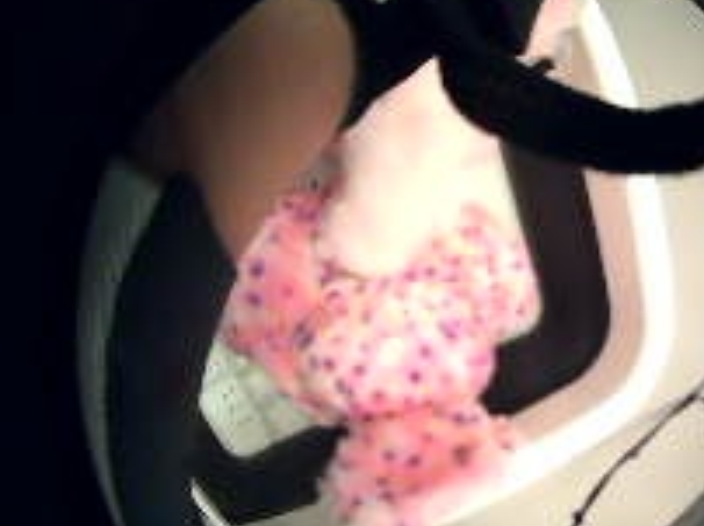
Tell me if the surface at (622, 437) is farther away than the surface at (594, 416). -> Yes.
Tell me if the surface at (601, 517) is farther away than the surface at (576, 423). -> Yes.
Find the depth of the surface at (625, 475). (Unit: inches) Number only. -> 5.4
So how far is the surface at (622, 437) from the surface at (601, 517) (inches)? Number only. -> 6.9
From where this photo was taken, how far away is the surface at (698, 398) (inches)? Number only. -> 4.0
Report the depth value at the surface at (674, 447). (Unit: inches) Number only. -> 4.3
